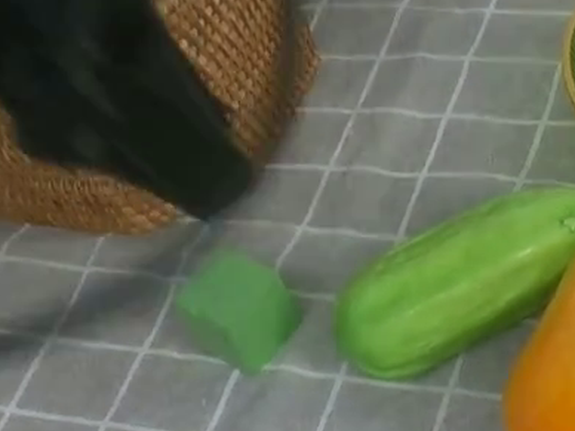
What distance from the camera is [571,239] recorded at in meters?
0.522

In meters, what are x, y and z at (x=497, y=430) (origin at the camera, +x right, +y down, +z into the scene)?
(0.081, 0.083, 0.513)

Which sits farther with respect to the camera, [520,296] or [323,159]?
[323,159]

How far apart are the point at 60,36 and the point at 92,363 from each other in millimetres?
250

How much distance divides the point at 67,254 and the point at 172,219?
53 millimetres

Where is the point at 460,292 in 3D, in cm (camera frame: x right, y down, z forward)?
(6.7, 3.0, 52.0)

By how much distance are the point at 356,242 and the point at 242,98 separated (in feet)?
0.284

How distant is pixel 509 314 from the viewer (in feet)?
1.732

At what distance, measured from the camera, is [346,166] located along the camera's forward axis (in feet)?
2.088

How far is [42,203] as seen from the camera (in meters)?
0.641

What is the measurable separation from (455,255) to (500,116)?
12.8 centimetres

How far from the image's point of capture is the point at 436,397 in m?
0.533

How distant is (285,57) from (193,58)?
76 mm

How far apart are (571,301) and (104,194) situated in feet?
0.762

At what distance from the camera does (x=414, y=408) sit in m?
0.532

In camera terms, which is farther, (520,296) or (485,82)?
(485,82)

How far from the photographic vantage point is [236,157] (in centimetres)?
41.8

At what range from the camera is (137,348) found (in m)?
0.596

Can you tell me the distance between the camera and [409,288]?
52.2 cm

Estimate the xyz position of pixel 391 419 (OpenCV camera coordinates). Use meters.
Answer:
(0.041, 0.082, 0.531)
